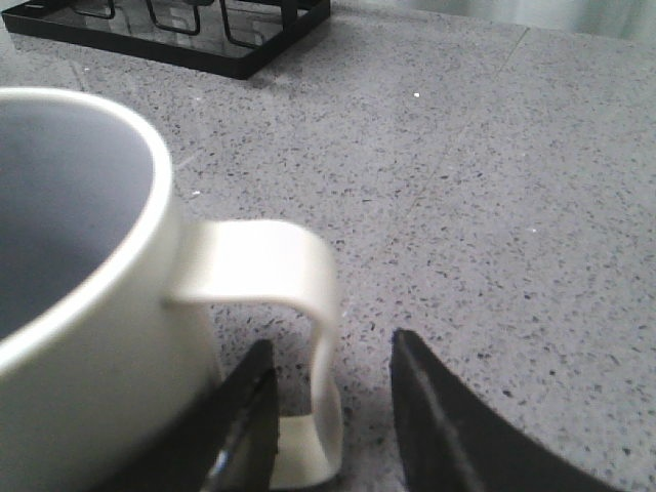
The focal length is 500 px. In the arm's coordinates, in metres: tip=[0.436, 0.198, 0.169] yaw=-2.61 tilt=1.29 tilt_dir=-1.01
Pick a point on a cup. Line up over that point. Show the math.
Cup: at (110, 281)
Spot straight below the gripper: (346, 451)
Error right in the picture: about -0.019 m
Error up in the picture: about -0.035 m (measured parallel to the ground, though from here the point appears above the landing spot)
Picture right, in the arm's axes = (cos(yaw), sin(yaw)) = (cos(-2.61), sin(-2.61)) = (-0.862, -0.507)
Picture up, in the arm's axes = (-sin(yaw), cos(yaw)) = (0.507, -0.862)
Move = error right * picture right + error up * picture up = -0.019 * (-0.862, -0.507) + (-0.035) * (0.507, -0.862) = (-0.001, 0.040) m
Target = tip + move = (0.436, 0.198) + (-0.001, 0.040) = (0.435, 0.238) m
Distance to move = sqrt((-0.001)^2 + 0.040^2) = 0.040 m
Lined up before the move (within 0.02 m)? 0.040 >= 0.02, so no
